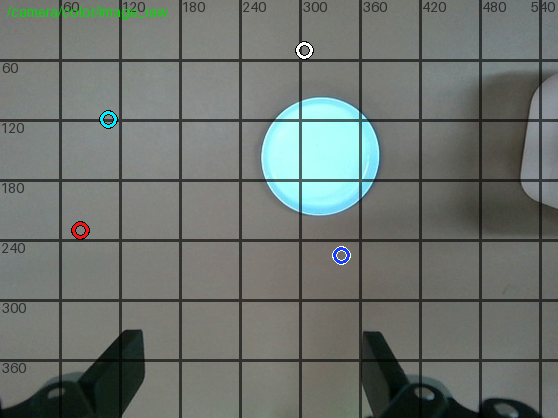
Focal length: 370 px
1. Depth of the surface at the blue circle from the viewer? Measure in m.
0.638
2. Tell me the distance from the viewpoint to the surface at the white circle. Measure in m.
0.577
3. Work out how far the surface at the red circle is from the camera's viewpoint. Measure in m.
0.653
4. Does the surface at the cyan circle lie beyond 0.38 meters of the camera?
Yep.
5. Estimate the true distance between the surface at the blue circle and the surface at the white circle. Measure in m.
0.340
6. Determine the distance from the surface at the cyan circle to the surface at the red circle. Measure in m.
0.203
